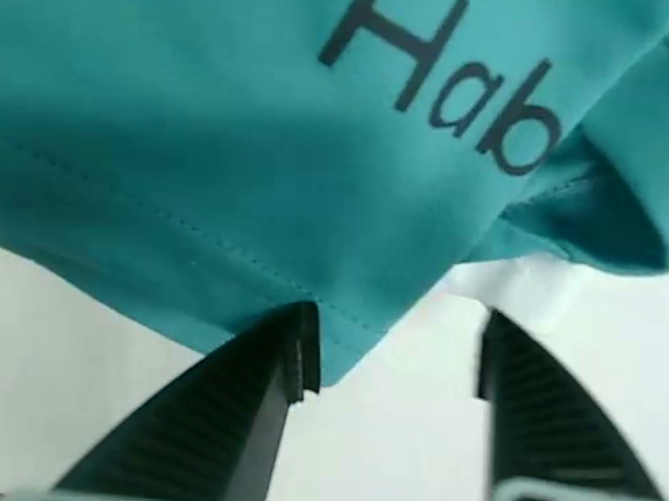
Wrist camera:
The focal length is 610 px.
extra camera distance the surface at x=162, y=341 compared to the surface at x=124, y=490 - 120 mm
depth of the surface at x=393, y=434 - 213 mm
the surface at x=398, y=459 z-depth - 219 mm
